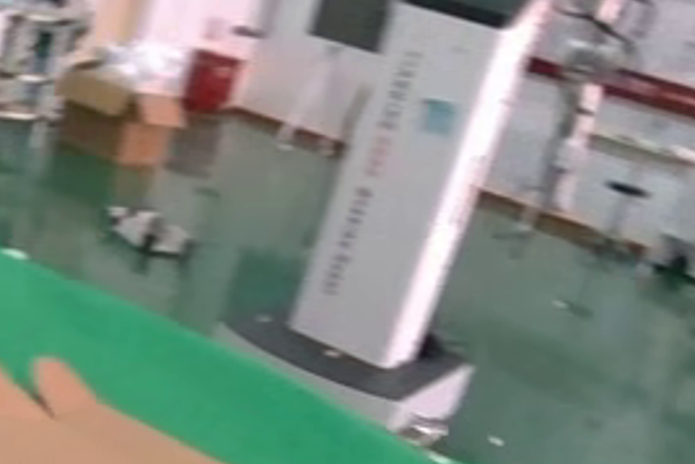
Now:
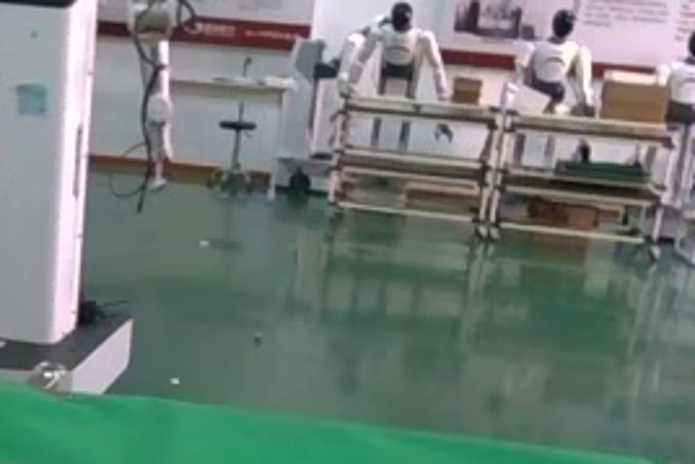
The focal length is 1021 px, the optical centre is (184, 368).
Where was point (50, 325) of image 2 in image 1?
[388, 349]
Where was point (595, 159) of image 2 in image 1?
out of view
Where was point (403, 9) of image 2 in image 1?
out of view
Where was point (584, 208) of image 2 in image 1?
out of view
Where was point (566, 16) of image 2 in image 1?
out of view
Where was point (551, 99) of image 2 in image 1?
out of view
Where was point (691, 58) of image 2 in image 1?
out of view
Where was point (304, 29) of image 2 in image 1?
out of view
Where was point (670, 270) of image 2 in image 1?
out of view
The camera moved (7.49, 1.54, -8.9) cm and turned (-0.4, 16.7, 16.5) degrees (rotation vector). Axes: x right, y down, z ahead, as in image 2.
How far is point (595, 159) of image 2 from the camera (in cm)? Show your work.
Match in image 1: out of view, so can't triangulate
Depth ≈ 591.1 cm
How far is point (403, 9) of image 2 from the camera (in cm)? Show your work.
Match in image 1: out of view, so can't triangulate
Depth ≈ 603.6 cm
